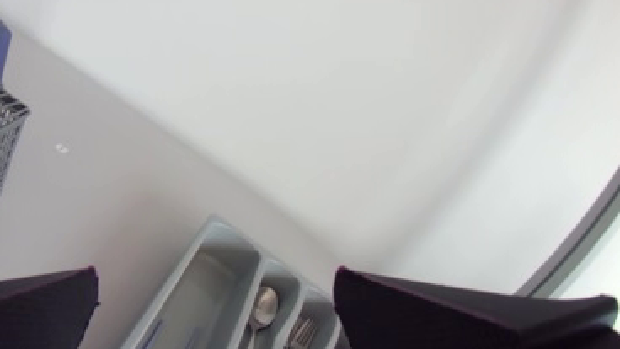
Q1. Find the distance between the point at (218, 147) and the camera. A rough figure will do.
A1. 76 centimetres.

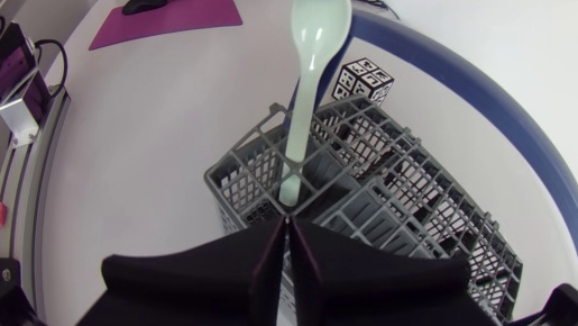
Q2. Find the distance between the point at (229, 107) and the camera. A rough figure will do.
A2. 34 centimetres.

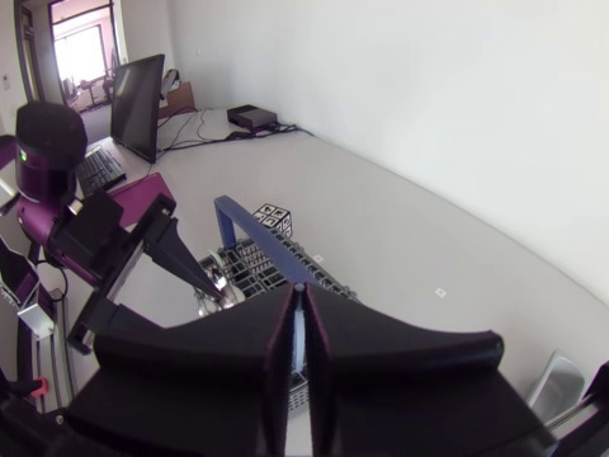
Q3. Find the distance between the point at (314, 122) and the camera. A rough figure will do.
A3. 99 centimetres.

